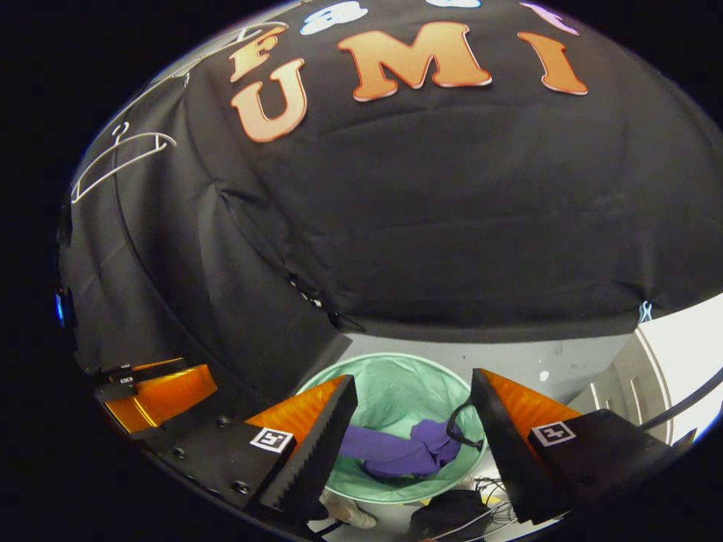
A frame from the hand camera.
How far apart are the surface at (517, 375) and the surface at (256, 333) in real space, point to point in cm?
116.1

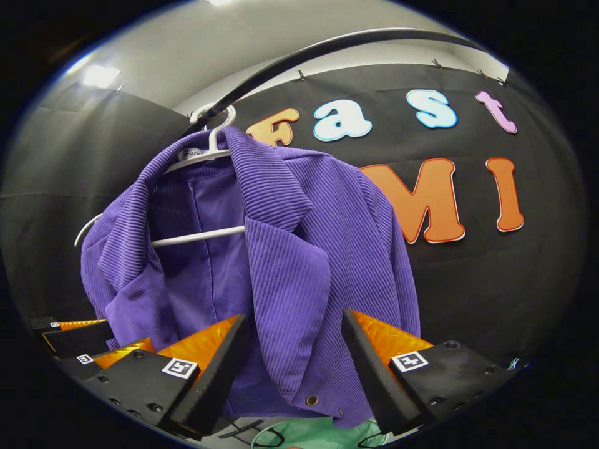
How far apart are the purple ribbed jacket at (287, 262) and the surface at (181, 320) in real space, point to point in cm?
17.7

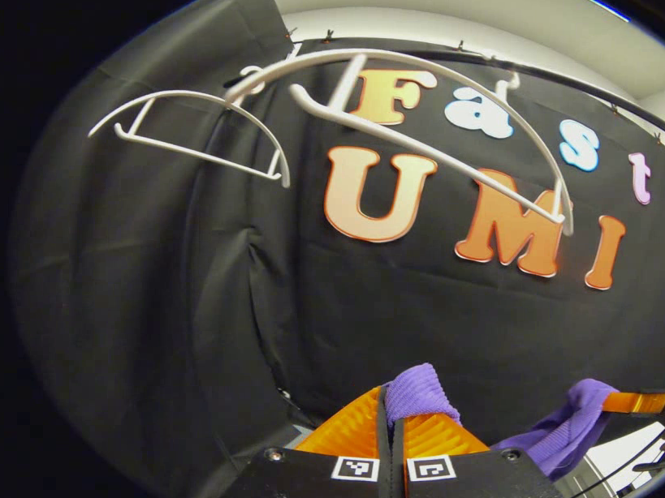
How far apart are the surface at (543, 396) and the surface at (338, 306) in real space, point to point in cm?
82.0

